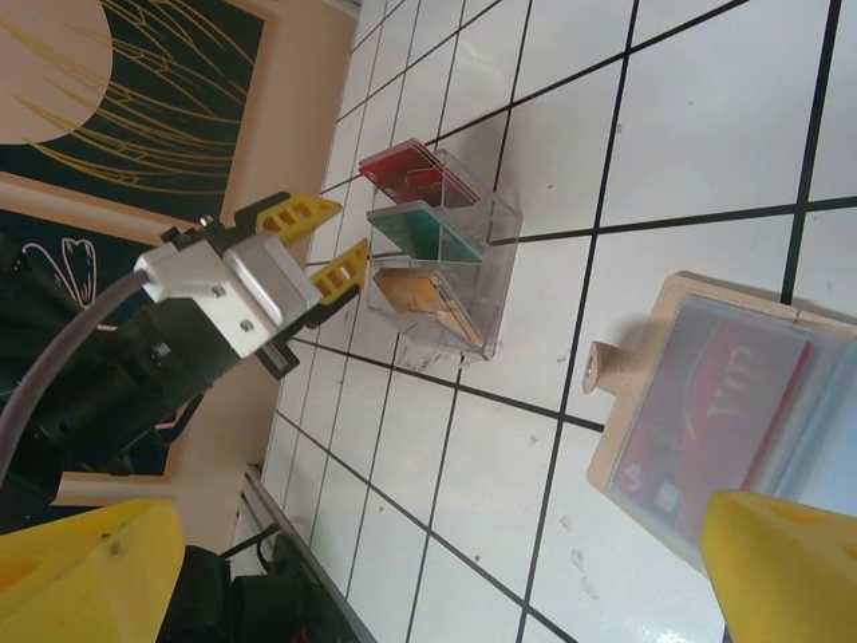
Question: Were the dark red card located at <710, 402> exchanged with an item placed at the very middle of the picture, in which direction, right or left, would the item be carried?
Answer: Right

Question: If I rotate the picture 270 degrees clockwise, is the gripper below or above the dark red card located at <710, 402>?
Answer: Below

